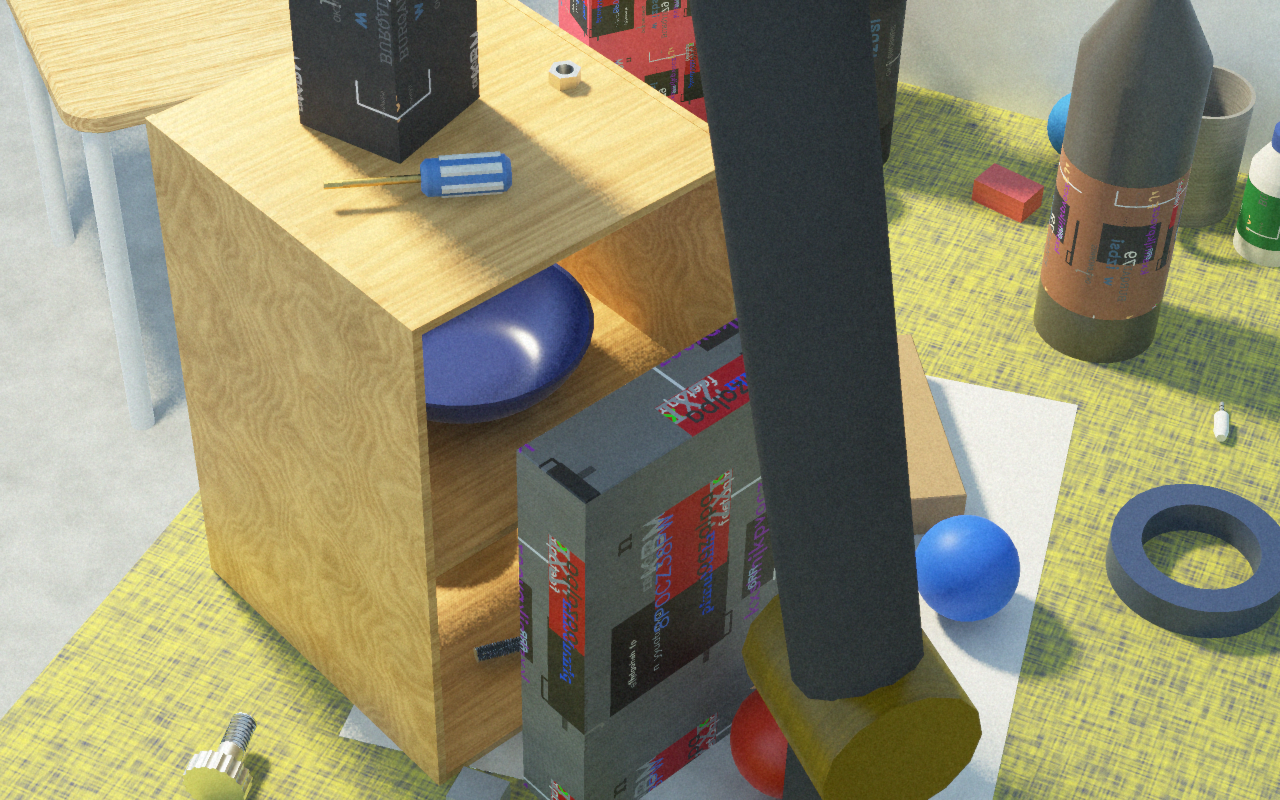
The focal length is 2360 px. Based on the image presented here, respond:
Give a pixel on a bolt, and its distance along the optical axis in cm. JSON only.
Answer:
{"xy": [223, 765], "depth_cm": 135.1}

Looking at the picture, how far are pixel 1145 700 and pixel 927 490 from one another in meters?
0.195

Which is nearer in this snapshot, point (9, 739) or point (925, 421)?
point (9, 739)

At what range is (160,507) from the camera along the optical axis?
8.921 feet

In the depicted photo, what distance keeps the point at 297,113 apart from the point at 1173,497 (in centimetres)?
63.4

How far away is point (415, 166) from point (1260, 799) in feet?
2.031

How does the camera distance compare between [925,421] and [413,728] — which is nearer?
[413,728]

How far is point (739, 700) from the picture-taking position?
1.407 m

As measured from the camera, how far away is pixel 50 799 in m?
1.375

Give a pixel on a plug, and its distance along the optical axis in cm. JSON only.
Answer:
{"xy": [1221, 423], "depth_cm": 162.1}

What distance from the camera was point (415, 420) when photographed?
3.918ft

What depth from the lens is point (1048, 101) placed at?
1890 mm

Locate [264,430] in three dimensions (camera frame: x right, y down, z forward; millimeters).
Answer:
(-214, 17, 1348)

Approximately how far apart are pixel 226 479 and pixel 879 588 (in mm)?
490

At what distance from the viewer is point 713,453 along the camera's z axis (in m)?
1.240

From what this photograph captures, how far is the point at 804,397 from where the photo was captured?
3.291 feet

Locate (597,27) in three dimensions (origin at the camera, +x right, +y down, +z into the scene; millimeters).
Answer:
(-32, -277, 1754)

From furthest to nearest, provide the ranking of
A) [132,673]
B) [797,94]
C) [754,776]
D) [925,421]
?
[925,421]
[132,673]
[754,776]
[797,94]

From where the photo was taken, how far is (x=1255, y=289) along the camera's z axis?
1.747 m
